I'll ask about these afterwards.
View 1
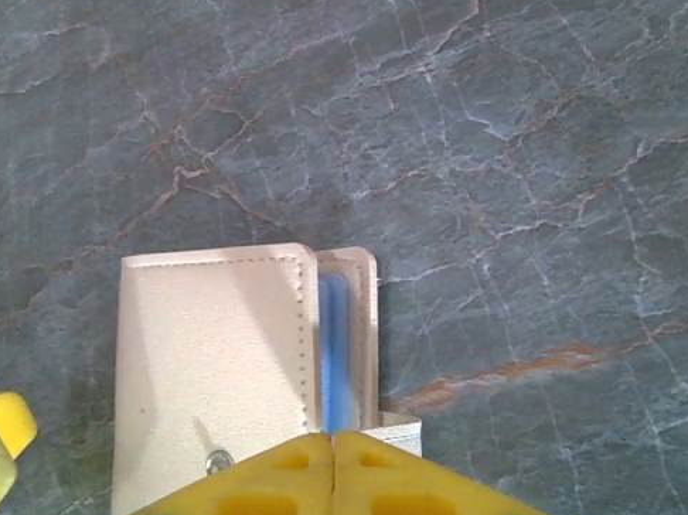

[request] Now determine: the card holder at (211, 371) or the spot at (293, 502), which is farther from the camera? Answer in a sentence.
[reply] The card holder at (211, 371) is the more distant one.
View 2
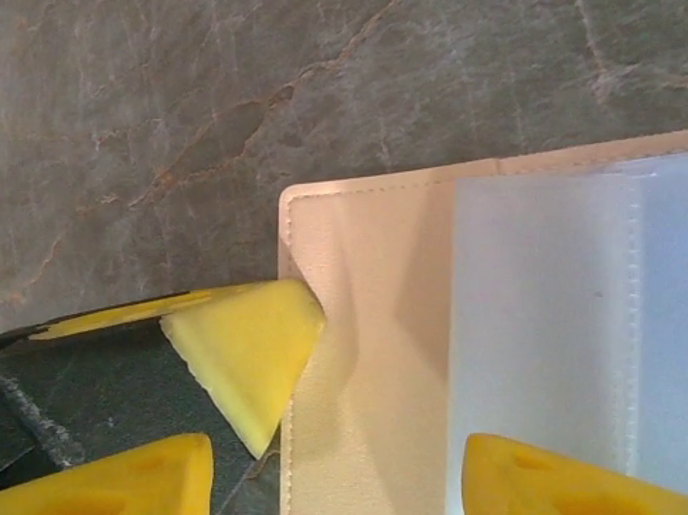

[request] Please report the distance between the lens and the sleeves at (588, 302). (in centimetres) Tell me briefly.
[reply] 10.2cm, roughly.
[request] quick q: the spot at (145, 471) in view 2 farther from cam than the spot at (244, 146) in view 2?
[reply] no
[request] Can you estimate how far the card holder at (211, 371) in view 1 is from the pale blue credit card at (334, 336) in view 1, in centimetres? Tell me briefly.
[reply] Around 3.0cm.
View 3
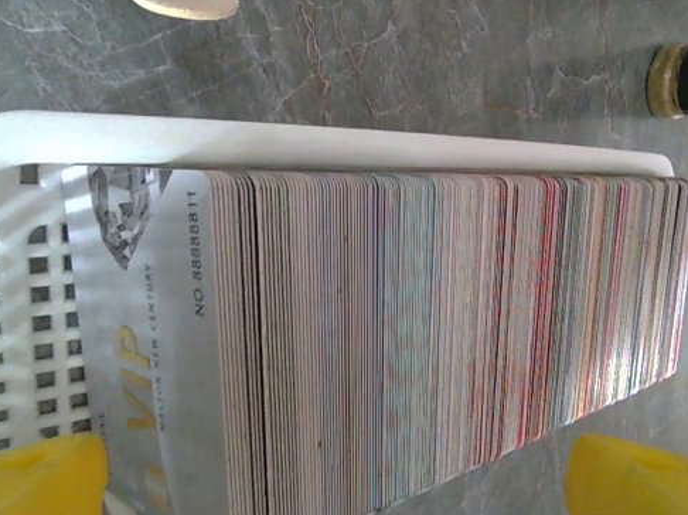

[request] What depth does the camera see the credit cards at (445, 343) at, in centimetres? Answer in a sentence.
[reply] I'd estimate 14.2cm.
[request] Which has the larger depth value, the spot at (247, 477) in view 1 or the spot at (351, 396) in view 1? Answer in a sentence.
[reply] The spot at (351, 396) in view 1 sits farther back.
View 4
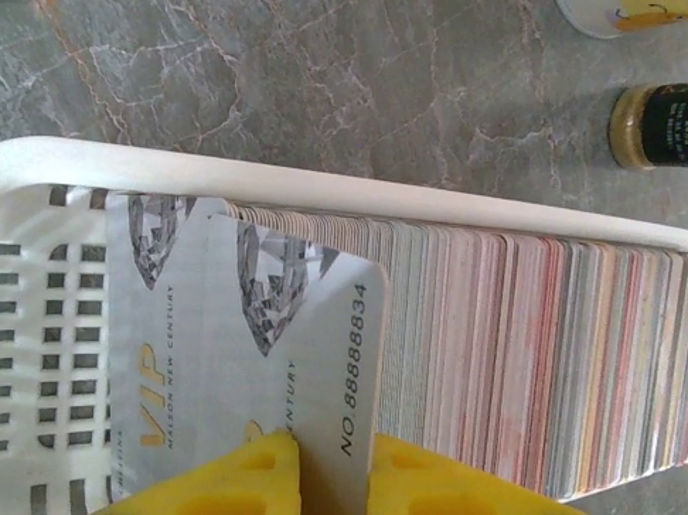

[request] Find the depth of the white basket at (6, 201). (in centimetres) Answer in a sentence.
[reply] The depth is 10.7cm.
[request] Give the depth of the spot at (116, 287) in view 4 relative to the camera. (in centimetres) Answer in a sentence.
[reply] It's about 12.7cm away.
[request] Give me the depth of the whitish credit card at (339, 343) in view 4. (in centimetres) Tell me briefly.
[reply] About 7.6cm from the camera.
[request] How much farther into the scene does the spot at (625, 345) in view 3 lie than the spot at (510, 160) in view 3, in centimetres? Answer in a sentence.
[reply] My estimate is 3.7cm.
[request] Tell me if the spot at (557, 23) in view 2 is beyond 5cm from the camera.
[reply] yes
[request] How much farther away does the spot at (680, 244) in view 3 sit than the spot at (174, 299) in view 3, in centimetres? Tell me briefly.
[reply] Around 11.0cm deeper.
